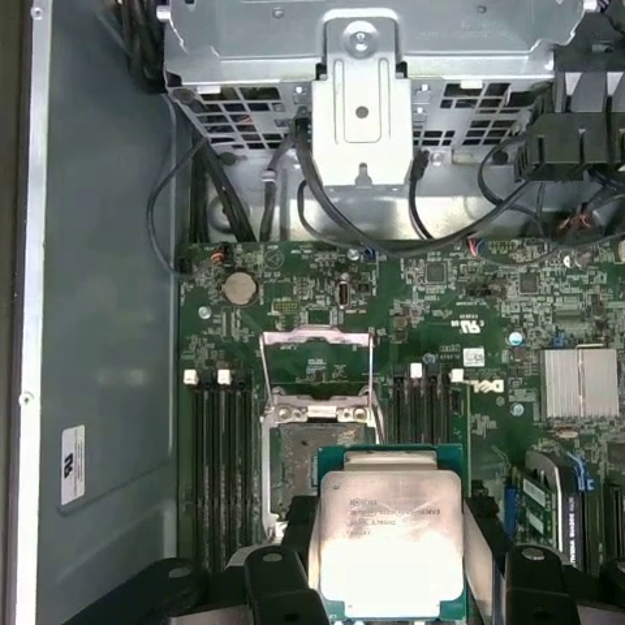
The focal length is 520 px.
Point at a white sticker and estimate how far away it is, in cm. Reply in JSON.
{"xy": [70, 464], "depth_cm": 21.1}
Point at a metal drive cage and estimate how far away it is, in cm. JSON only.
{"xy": [367, 78], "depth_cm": 25.0}
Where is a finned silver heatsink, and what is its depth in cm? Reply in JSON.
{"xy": [581, 382], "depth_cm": 31.2}
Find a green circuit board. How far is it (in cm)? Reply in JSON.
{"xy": [499, 300], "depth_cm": 32.4}
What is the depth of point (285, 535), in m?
0.13
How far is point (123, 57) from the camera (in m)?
0.26
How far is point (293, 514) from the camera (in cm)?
13.9
